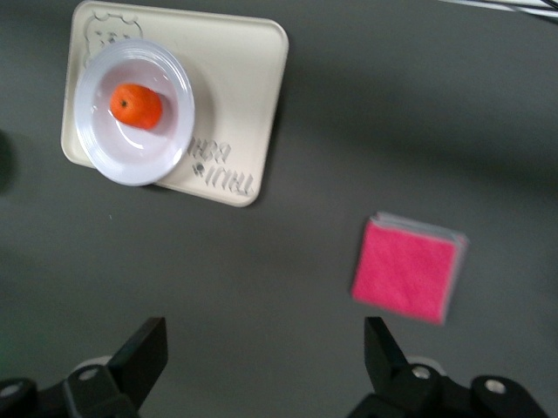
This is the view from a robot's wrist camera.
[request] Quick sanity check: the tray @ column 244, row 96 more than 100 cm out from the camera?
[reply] no
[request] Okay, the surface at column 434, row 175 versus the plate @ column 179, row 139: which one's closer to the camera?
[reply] surface at column 434, row 175
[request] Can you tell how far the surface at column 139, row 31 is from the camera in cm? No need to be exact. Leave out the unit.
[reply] 54
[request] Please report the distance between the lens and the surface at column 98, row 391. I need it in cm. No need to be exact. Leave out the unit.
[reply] 10
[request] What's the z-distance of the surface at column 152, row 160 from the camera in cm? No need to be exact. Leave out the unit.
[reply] 55
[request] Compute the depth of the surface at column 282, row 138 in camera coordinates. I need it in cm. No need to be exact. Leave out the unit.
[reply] 49
